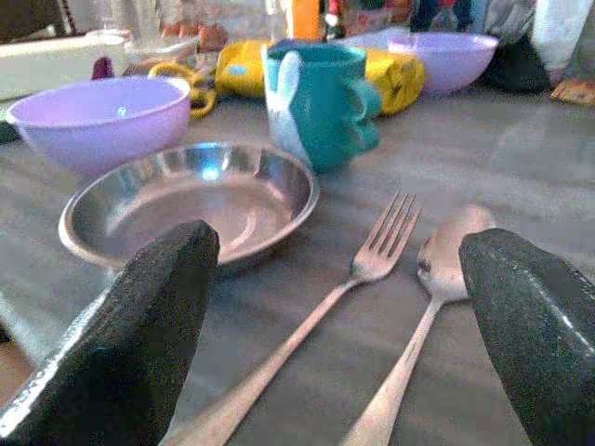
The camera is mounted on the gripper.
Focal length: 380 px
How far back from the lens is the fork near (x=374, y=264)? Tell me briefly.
Approximately 22.3 centimeters.
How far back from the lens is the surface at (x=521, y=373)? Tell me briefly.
Approximately 7.5 centimeters.
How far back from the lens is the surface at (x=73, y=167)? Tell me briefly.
Approximately 29.4 centimeters.
